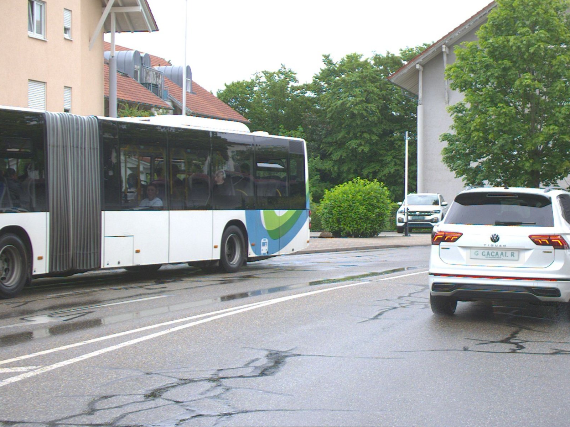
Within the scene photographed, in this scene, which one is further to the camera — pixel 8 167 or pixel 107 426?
pixel 8 167

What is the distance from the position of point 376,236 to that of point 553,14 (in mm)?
14163

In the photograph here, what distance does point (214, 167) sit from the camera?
2669 centimetres

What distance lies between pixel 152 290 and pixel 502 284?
6968 millimetres

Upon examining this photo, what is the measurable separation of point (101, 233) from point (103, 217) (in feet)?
0.83

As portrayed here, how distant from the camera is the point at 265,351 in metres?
11.9

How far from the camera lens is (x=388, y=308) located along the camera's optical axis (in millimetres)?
16779

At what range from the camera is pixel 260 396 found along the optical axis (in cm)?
931

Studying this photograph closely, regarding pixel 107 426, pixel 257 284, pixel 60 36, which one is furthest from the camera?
pixel 60 36

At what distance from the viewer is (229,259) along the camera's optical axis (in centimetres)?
2309

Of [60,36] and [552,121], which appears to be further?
[552,121]

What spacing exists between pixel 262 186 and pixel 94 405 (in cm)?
1600

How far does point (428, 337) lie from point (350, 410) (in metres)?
4.81

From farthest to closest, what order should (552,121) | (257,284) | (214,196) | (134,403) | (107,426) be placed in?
(552,121)
(214,196)
(257,284)
(134,403)
(107,426)

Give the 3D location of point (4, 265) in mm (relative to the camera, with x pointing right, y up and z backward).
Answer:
(-3950, -734, -17227)

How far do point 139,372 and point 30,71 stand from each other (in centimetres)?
3114

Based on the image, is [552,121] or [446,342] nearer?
[446,342]

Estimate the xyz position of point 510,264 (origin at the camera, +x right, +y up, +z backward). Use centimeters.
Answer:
(261, -59, -1408)

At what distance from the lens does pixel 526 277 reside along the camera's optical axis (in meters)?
13.9

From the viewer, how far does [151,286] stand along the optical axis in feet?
66.8

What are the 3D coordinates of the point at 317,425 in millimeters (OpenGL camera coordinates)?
(218, -1413, -8209)

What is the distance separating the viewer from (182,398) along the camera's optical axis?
9.15 metres

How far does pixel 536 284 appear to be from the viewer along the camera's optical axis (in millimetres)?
13884
